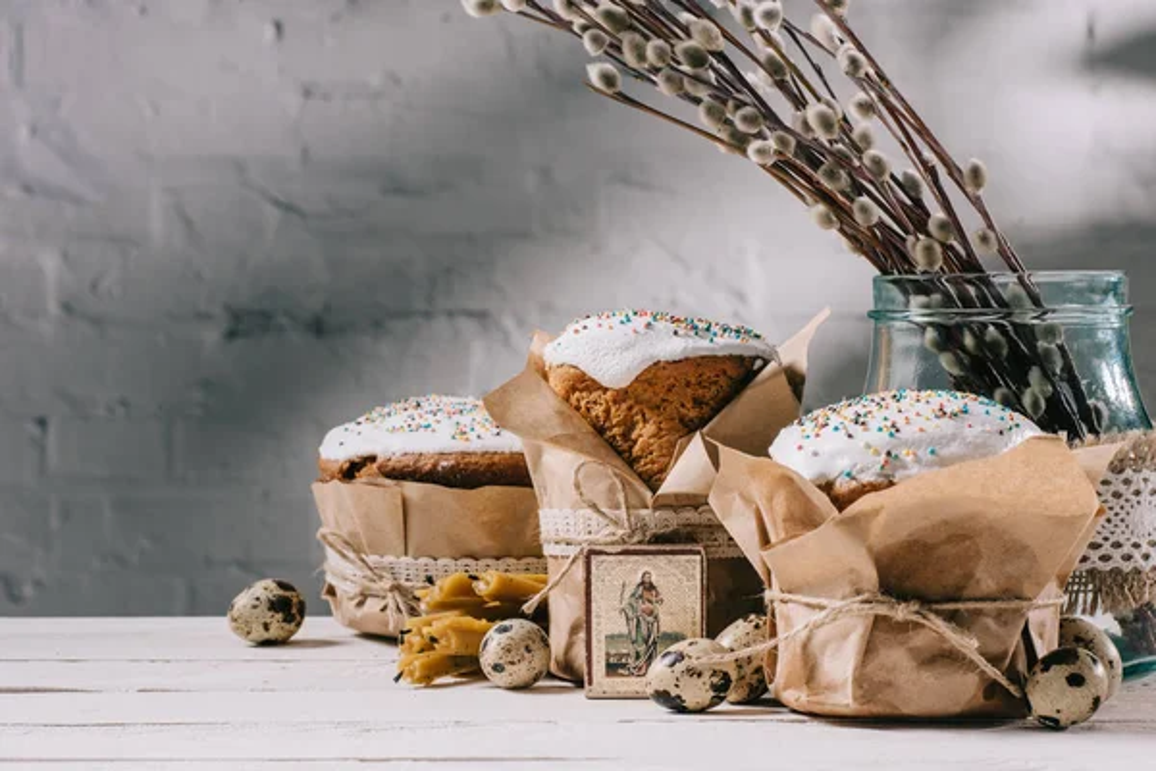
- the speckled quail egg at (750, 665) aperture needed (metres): 0.022
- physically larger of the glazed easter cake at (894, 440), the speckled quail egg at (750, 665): glazed easter cake
